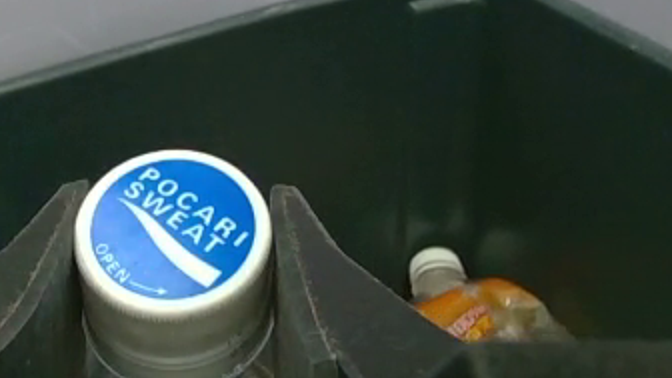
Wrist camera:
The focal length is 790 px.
If a card slides sideways across the lens and the white cap near (171, 225) is still visible after the orange juice bottle near (491, 309) is hidden, which side did the card come from, right or left?
Options: right | left
right
To set a block down between the white cap near (171, 225) and the orange juice bottle near (491, 309) in the image, which side of the orange juice bottle near (491, 309) should it go on, left or right?
Options: right | left
left
If a cord tied at the lens exactly reached the white cap near (171, 225), would it be too short for the orange juice bottle near (491, 309)?
Options: no | yes
yes
A laser rangefinder at the camera fires one pulse that strikes both the orange juice bottle near (491, 309) and the white cap near (171, 225). Does the reflection off the orange juice bottle near (491, 309) come back later?
Options: yes | no
yes
